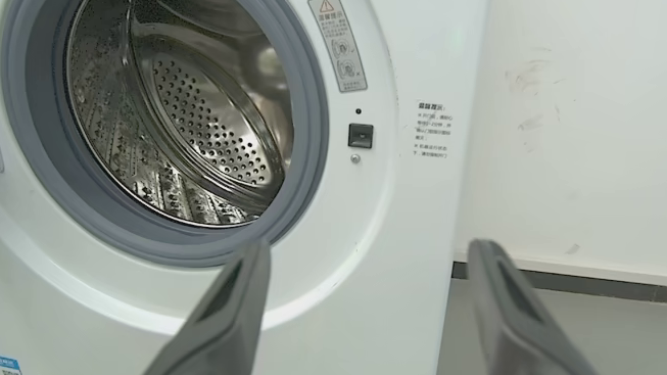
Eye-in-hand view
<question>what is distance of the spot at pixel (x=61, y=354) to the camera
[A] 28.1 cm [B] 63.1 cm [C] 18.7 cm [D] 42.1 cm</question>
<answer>B</answer>
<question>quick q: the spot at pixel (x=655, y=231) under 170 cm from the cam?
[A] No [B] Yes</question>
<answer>B</answer>
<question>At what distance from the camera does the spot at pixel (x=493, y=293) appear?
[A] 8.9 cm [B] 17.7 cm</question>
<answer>A</answer>
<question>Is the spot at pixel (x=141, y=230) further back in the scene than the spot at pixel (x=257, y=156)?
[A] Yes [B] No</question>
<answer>B</answer>
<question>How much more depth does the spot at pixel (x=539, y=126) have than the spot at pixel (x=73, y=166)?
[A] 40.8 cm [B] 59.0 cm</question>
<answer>A</answer>
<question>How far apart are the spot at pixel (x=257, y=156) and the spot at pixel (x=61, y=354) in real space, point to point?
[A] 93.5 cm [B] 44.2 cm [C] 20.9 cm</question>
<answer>B</answer>
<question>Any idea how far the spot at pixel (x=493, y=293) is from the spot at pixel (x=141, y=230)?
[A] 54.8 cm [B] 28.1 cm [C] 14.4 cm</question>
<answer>A</answer>
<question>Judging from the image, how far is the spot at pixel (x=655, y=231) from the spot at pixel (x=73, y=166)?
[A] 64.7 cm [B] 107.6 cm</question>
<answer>B</answer>
